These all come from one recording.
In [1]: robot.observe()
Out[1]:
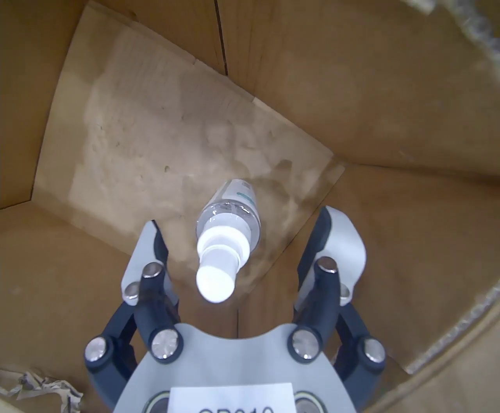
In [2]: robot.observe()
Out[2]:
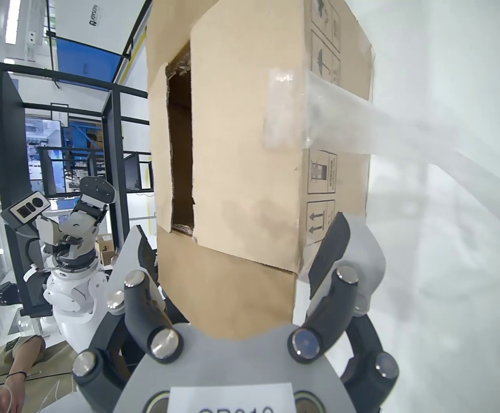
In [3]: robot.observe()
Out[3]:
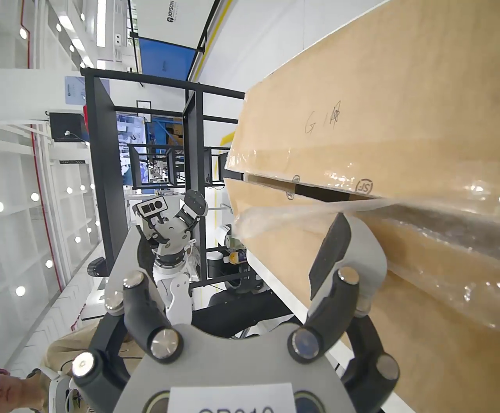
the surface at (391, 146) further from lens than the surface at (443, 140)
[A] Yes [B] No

A

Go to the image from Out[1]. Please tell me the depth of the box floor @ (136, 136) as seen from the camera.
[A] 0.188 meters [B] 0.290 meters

A

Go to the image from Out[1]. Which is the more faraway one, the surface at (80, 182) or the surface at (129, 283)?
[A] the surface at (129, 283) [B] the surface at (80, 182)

B

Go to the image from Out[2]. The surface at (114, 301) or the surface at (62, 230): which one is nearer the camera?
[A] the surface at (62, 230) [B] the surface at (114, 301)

B

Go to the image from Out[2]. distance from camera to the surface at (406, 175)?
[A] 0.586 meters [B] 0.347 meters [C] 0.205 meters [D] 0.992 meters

C

